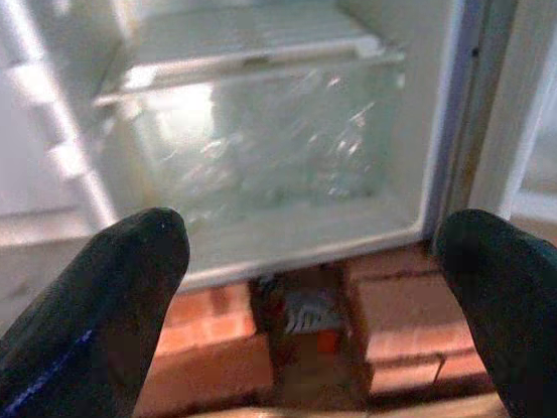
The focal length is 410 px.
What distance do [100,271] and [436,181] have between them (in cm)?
49.5

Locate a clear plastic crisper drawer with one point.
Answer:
(264, 136)

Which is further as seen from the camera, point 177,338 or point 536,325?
point 177,338

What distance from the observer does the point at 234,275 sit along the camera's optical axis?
1.817 ft

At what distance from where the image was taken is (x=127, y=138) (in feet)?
1.682

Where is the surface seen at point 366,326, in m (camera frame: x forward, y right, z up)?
(0.544, 0.116, -0.157)

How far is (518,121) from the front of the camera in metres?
0.346

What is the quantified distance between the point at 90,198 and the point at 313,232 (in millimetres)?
296

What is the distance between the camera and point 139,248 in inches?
3.02

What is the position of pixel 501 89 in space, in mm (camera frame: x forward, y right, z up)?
(369, 204, 110)

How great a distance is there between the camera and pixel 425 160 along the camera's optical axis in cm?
48.9

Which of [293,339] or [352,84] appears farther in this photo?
[293,339]

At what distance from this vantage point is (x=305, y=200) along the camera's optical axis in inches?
24.40

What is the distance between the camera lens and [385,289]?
571 mm

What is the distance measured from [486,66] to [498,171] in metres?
0.102

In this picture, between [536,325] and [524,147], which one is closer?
[536,325]

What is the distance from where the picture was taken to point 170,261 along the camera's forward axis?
9.2 cm

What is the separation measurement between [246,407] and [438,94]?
19.32 inches
